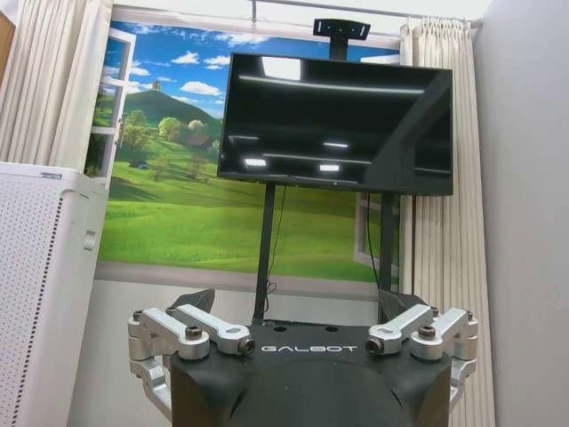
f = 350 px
Pixel (321, 176) has a depth from the camera of 1.41 m.
The distance from the camera to pixel (563, 137) is 1.20 m.
How much farther pixel (202, 69) is than pixel (277, 122) from the camera: 0.30 m.
